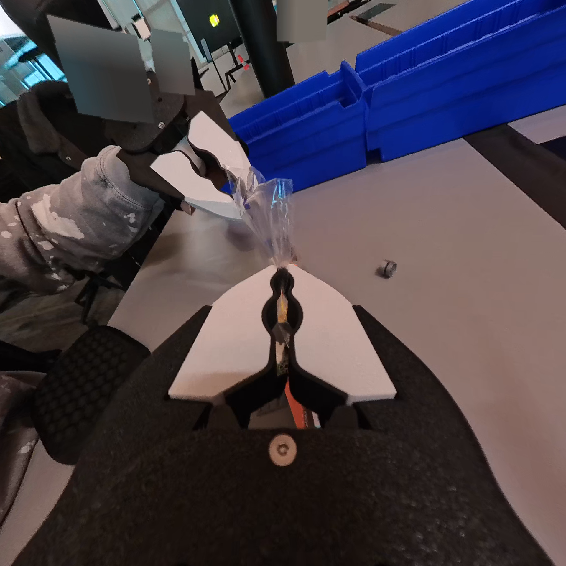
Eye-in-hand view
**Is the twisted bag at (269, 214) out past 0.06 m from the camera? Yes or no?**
Yes

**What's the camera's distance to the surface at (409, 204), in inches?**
11.3 in

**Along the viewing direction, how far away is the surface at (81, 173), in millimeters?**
290 mm

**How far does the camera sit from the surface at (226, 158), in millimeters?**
195 mm

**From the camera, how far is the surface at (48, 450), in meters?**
0.239 m

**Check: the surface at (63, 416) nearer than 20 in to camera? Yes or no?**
Yes

